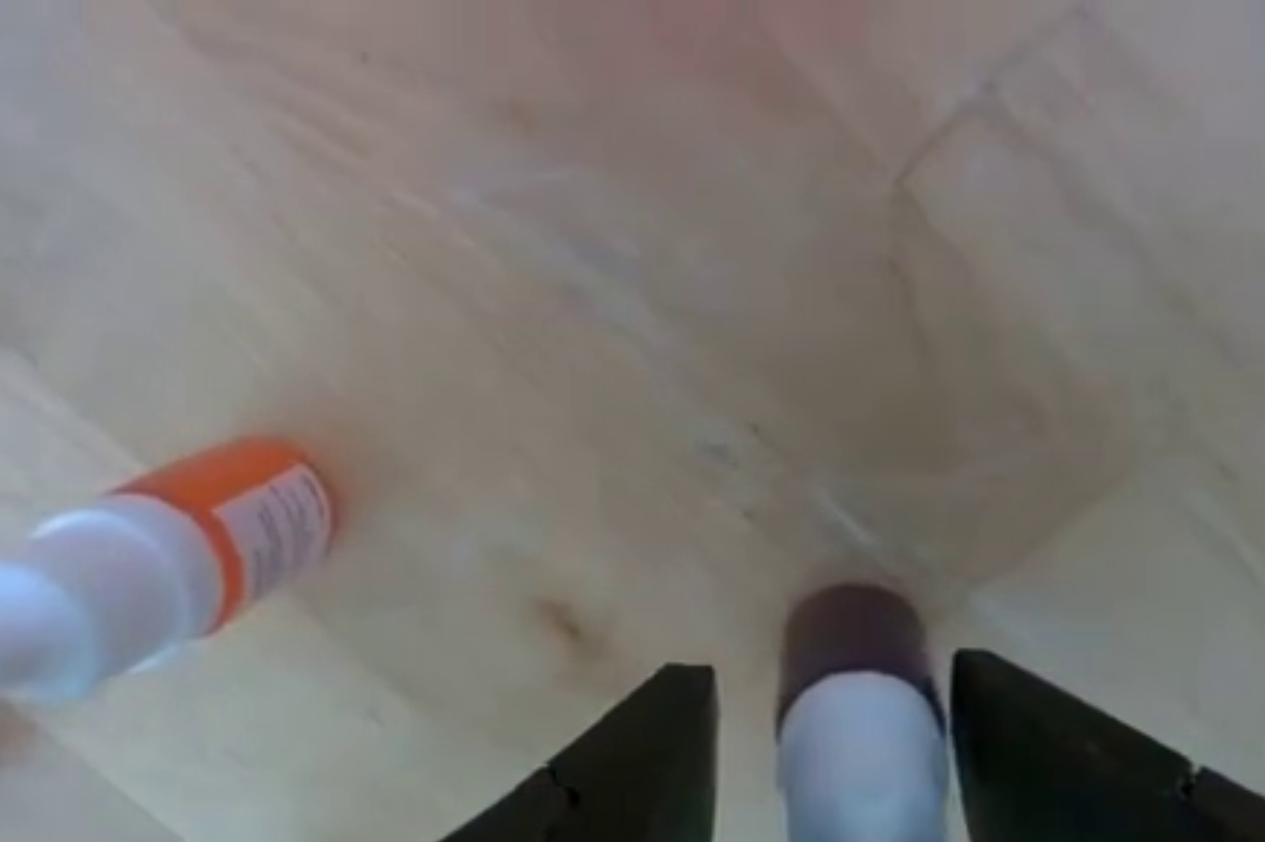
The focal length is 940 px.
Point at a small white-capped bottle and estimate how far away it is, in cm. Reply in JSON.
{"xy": [140, 568], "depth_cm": 9.2}
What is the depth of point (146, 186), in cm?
11.3
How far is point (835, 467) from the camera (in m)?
0.12
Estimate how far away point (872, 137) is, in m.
0.10
